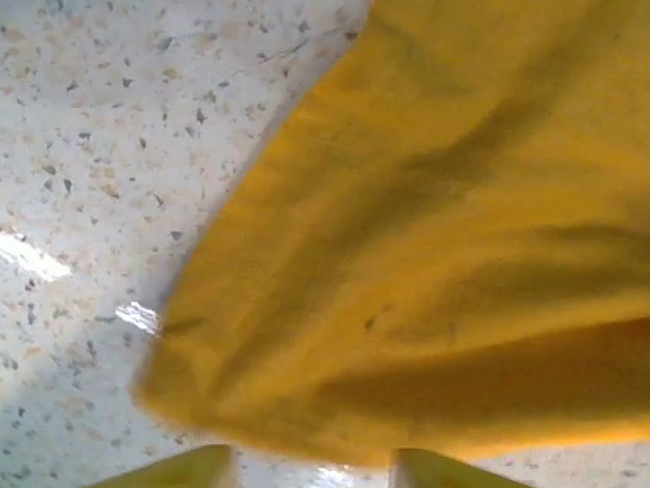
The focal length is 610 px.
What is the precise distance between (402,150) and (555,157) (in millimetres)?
41

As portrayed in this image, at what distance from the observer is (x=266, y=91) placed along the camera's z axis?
0.146 m

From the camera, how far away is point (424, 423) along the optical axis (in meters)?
0.172

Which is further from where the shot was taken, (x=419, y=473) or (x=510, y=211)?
(x=510, y=211)

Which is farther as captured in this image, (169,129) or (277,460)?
(277,460)

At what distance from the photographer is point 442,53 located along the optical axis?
148 mm

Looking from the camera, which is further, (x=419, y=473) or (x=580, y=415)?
(x=580, y=415)

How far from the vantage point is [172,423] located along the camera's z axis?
0.164m

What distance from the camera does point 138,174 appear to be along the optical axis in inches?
5.74

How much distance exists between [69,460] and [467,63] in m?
0.148

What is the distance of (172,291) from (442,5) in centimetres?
9.6

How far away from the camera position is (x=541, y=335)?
0.172 m

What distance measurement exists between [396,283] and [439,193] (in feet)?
0.086

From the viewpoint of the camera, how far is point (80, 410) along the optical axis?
159 millimetres

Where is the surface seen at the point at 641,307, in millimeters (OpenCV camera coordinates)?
(89, 18, 173)

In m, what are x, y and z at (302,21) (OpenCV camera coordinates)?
(-0.005, -0.052, 0.143)

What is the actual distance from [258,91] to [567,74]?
7.7 centimetres

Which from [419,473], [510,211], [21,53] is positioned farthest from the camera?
[510,211]

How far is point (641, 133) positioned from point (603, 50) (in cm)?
2.5

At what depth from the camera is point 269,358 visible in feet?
0.527

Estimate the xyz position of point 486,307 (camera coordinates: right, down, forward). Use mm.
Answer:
(44, 17, 167)

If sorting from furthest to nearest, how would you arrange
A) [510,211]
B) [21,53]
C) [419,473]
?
[510,211]
[21,53]
[419,473]

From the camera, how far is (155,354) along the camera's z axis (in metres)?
0.158
